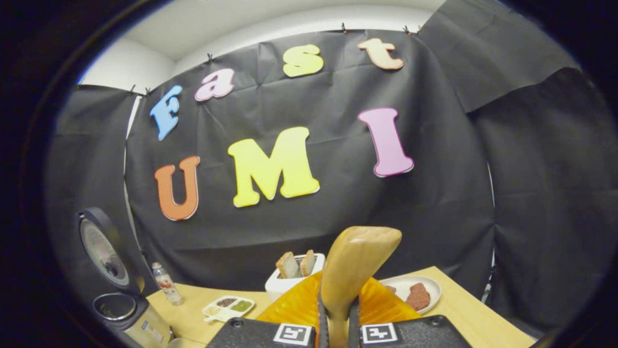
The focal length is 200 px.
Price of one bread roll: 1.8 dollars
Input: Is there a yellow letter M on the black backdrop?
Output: Yes, there is.
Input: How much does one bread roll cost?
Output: One bread roll costs 1.8 dollars.
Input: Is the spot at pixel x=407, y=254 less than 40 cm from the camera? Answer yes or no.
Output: No
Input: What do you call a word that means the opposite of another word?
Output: A word that means the opposite of another is called an antonym.
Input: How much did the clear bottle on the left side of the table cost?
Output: I can't tell what the bottle cost from the photo.
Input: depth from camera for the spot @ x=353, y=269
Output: 8.2 cm
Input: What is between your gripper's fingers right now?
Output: A light brown wooden object with a wide, angled end is between my fingers.
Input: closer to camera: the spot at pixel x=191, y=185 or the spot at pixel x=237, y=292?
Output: The spot at pixel x=237, y=292
